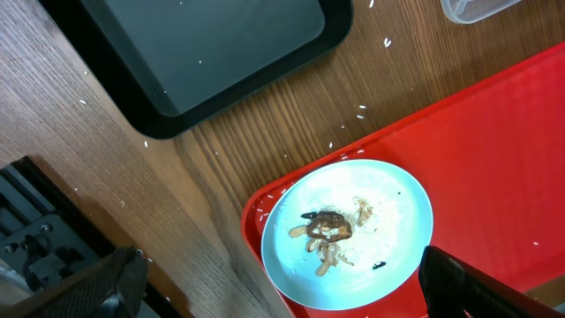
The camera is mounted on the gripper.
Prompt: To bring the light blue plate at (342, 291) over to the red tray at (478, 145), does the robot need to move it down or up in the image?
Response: Up

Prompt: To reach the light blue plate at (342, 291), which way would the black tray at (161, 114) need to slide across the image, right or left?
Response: Right

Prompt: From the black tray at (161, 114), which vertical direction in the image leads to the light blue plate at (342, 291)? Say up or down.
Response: Down

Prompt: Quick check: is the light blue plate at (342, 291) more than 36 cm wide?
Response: No

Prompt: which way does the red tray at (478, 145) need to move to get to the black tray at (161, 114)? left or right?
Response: Left

